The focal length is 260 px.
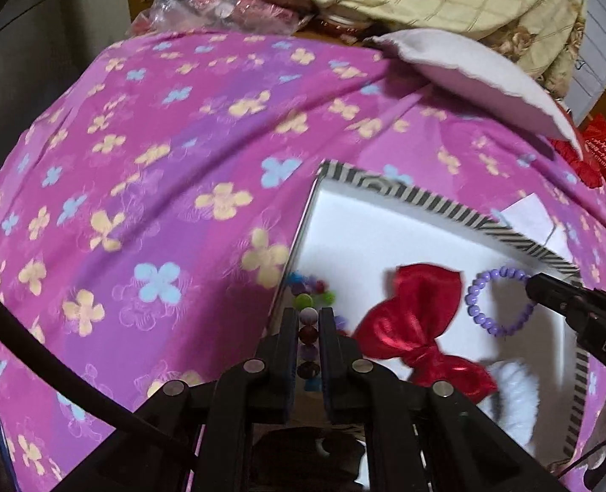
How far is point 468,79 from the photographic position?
0.805 ft

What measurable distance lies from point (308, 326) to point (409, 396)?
0.200 feet

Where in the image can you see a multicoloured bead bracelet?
(308,329)

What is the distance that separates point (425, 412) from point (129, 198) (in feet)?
0.767

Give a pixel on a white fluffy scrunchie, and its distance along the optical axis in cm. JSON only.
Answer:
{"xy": [509, 393], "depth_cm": 11.5}

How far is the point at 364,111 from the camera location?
0.937 ft

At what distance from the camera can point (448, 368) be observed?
0.137m

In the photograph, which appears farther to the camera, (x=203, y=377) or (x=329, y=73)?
(x=329, y=73)

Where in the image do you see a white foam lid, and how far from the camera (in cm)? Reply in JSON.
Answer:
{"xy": [479, 79], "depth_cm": 23.5}

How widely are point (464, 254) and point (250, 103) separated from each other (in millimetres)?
265

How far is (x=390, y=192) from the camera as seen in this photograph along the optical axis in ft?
0.642

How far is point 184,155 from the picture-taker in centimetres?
19.7

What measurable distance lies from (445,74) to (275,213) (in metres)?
0.308

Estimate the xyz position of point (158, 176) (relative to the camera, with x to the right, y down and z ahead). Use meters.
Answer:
(-0.121, -0.059, 0.189)

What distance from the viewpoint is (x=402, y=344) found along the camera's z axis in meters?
0.153

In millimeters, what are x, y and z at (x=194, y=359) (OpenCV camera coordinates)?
(-69, 72, 145)

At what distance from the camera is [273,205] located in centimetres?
19.6

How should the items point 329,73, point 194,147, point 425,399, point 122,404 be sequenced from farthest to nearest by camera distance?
point 329,73 > point 194,147 > point 122,404 > point 425,399

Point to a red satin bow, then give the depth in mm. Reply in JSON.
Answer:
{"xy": [415, 325], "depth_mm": 151}

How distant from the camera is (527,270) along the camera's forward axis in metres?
0.205

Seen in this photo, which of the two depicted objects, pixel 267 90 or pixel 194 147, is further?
pixel 267 90
